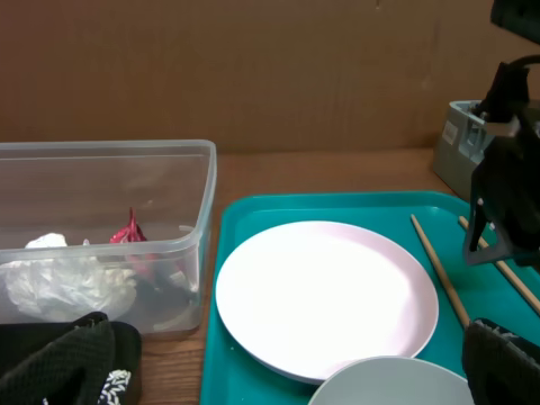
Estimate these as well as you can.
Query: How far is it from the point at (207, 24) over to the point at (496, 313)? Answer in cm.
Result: 48.9 centimeters
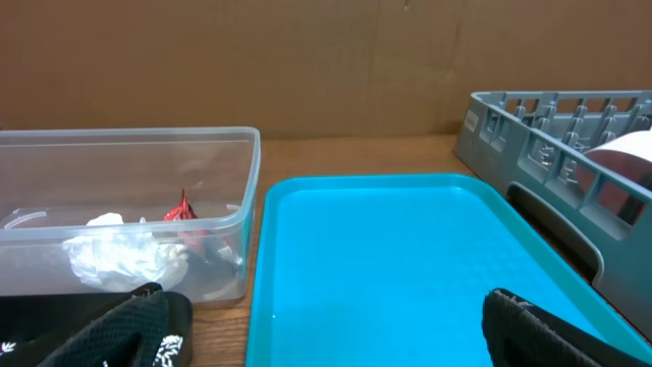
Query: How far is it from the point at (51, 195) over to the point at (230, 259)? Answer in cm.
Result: 28.4 centimeters
